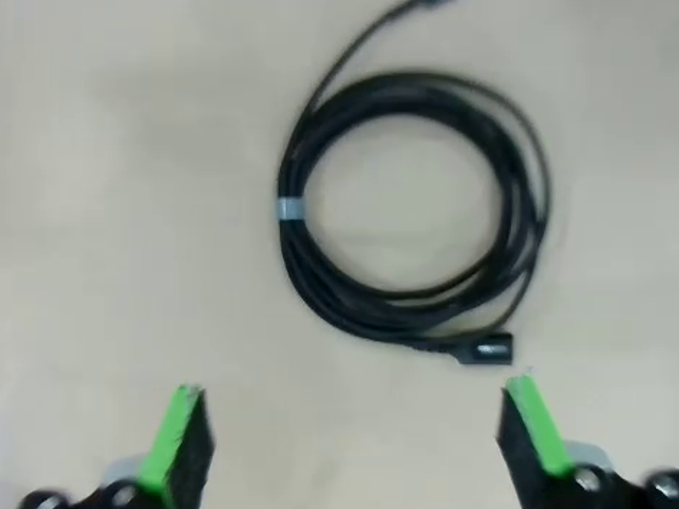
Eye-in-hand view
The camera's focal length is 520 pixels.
What depth does the camera see pixel (573, 106) at? Roughly 26.3 centimeters
farther from camera: pixel (539, 498) or pixel (500, 377)? Pixel (500, 377)
From this vantage point, how far off is pixel (264, 237)? Roughly 28.7 centimeters
